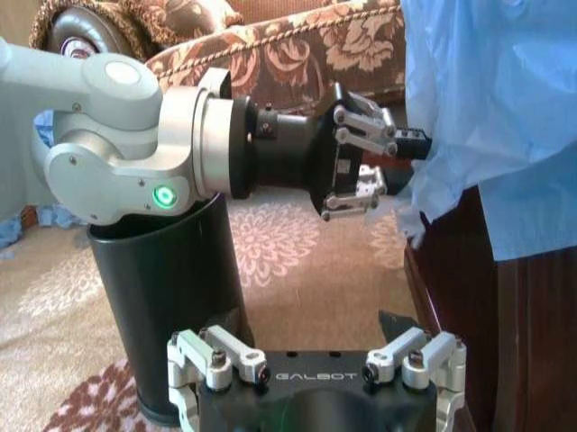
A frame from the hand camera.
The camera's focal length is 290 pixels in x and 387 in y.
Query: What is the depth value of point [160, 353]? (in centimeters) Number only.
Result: 44.5
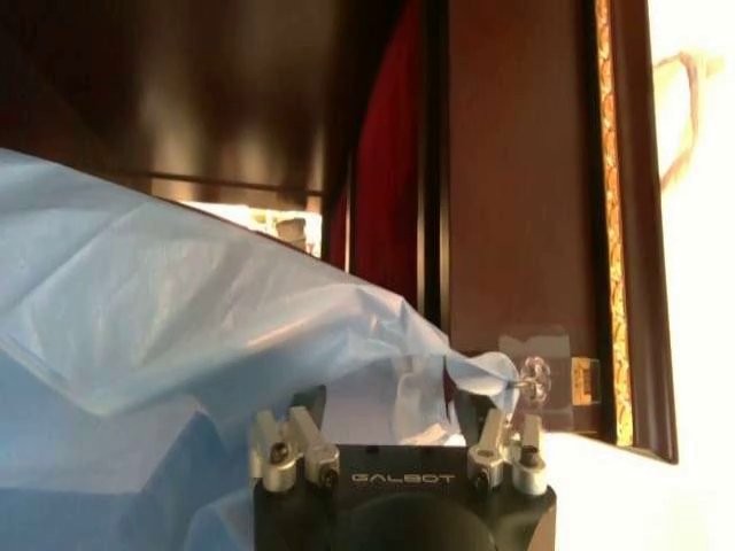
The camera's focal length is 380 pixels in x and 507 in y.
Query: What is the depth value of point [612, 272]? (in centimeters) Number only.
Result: 27.7
